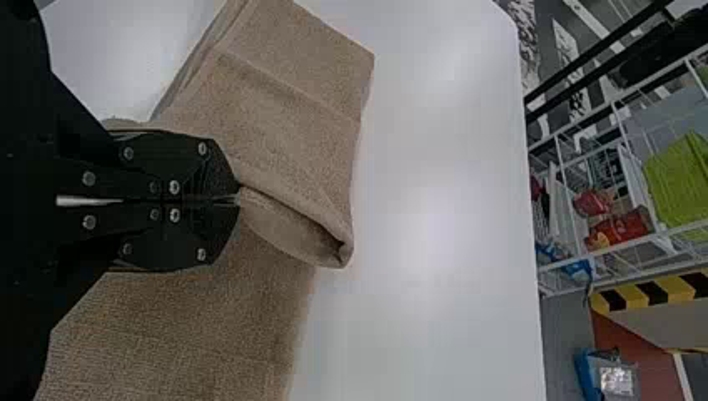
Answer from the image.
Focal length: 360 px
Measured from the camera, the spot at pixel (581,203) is 155.9 centimetres away.
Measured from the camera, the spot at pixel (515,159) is 59.1 centimetres away.
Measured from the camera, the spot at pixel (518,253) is 48.9 centimetres away.
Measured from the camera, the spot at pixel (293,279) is 29.8 centimetres away.
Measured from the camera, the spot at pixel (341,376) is 29.6 centimetres away.
